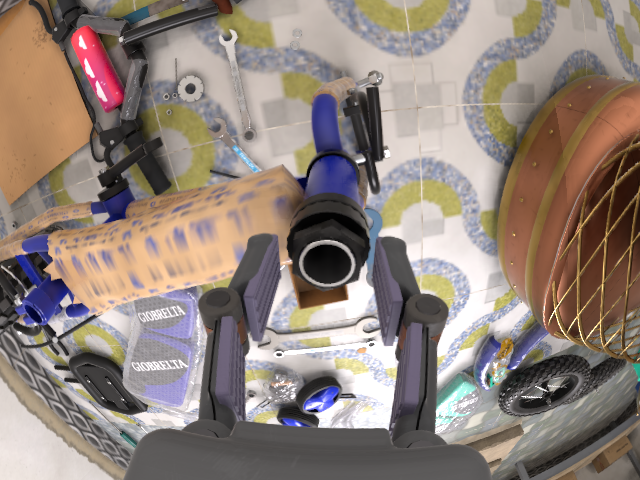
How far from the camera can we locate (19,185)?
42.7cm

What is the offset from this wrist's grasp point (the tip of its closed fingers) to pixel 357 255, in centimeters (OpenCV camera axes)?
(1.4, -0.8, 0.5)

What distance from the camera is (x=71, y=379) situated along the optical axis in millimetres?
703

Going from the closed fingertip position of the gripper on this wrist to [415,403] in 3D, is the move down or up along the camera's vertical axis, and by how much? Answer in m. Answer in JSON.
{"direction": "down", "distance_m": 0.026}

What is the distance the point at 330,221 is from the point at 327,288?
0.034 m

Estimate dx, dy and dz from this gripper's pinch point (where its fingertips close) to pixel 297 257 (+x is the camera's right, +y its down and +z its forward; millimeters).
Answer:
(-13, -7, 8)

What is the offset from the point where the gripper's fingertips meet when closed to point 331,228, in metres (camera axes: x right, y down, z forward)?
(0.003, -0.020, 0.000)

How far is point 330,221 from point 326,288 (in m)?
0.034

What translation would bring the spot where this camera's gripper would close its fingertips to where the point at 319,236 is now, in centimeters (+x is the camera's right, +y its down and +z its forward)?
(-0.3, -1.7, 0.1)

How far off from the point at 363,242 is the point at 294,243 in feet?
0.103

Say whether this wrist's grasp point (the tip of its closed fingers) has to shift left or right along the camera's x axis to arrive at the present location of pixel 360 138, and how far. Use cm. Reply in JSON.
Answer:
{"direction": "right", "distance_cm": 5.8}

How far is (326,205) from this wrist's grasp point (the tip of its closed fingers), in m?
0.034

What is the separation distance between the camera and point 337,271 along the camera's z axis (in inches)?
6.08

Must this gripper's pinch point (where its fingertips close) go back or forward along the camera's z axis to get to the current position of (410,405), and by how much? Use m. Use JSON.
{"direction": "back", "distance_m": 0.066}

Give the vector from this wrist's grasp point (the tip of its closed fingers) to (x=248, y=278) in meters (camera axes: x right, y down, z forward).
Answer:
(-0.028, -0.001, -0.023)

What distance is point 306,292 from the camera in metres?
0.587

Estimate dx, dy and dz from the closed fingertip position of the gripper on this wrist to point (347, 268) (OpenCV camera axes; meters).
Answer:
(0.011, -0.001, 0.014)

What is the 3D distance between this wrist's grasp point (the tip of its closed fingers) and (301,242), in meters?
0.018

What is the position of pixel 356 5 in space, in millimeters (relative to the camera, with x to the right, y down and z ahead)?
(53, -338, 367)

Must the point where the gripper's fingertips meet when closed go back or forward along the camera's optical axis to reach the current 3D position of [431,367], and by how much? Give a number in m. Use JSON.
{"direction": "back", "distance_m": 0.050}
